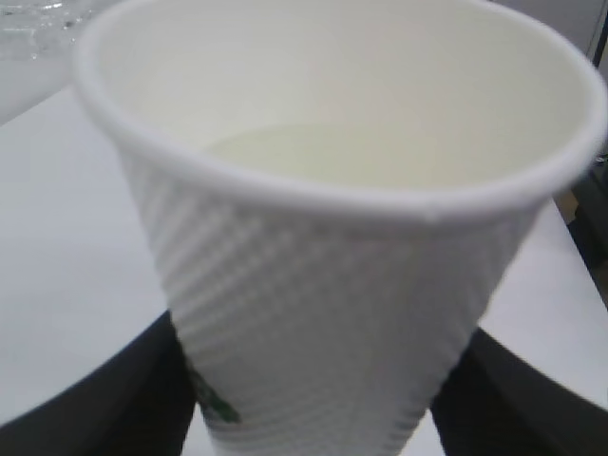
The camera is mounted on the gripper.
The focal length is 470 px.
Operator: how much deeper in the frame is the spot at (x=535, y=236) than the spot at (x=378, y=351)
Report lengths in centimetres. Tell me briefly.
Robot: Something like 30 centimeters.
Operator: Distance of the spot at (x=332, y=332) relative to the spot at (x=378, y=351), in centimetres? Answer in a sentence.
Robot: I'd say 1 centimeter.
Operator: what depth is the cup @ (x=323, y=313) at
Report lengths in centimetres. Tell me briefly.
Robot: About 6 centimeters.
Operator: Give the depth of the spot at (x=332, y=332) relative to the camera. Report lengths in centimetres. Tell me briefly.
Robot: Roughly 6 centimeters.
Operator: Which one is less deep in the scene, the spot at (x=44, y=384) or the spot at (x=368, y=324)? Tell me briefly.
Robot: Going with the spot at (x=368, y=324).
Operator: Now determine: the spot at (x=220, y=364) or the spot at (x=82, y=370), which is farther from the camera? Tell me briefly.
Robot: The spot at (x=82, y=370).
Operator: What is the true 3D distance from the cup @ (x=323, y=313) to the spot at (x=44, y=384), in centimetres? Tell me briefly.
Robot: Best guess: 26 centimeters.
